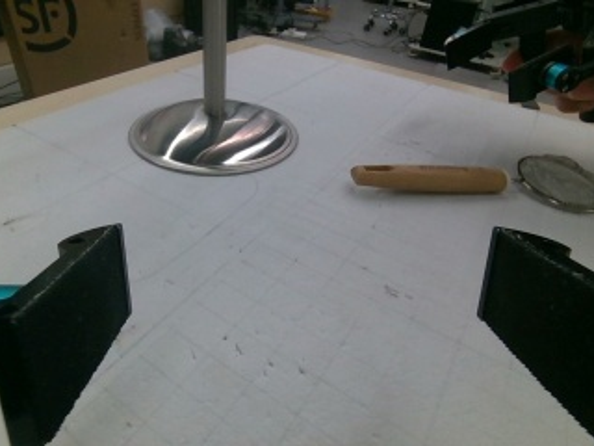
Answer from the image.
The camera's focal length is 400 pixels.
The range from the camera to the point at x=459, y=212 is 11.8in.
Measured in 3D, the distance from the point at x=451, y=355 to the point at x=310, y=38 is 129.6in.
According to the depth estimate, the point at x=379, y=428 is 6.5in from the camera.
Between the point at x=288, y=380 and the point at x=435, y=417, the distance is 2.5in.
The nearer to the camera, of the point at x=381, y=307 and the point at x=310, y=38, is the point at x=381, y=307.
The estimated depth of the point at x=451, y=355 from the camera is 7.9in.
